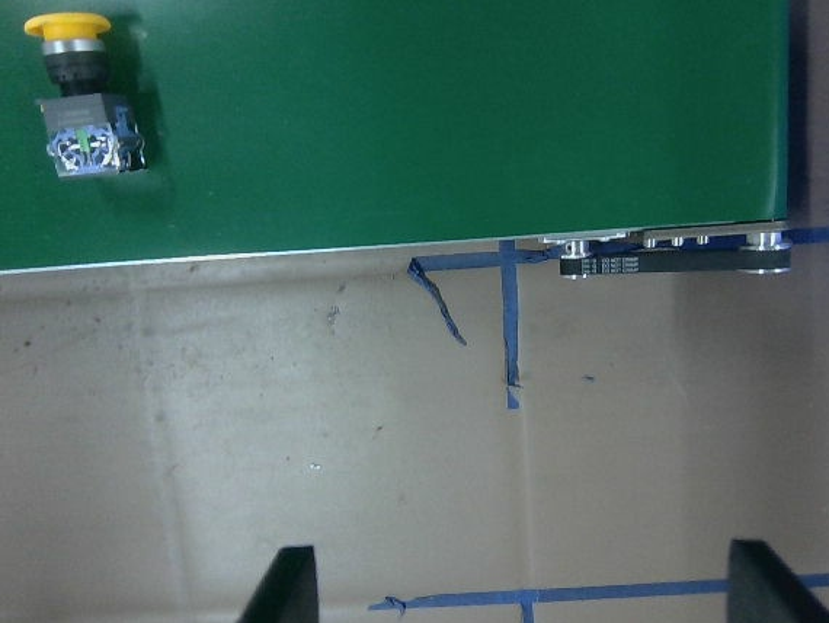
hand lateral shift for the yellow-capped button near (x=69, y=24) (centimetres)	left 21
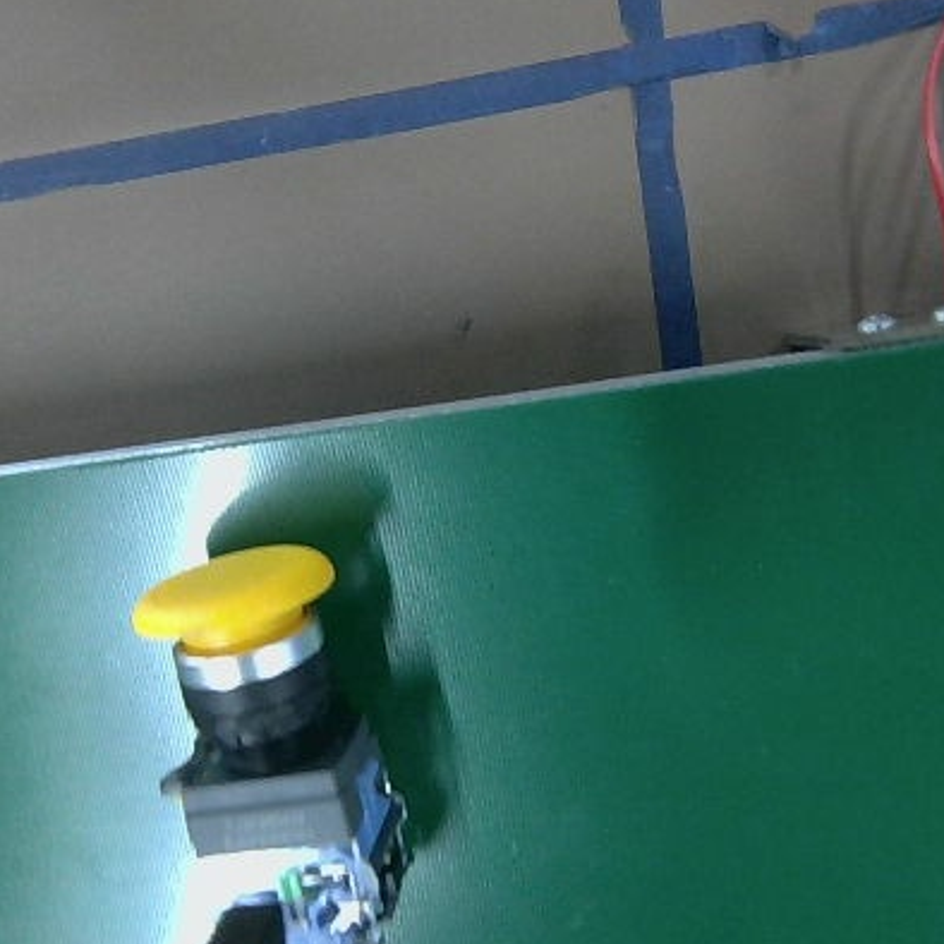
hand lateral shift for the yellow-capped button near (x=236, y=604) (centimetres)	left 7
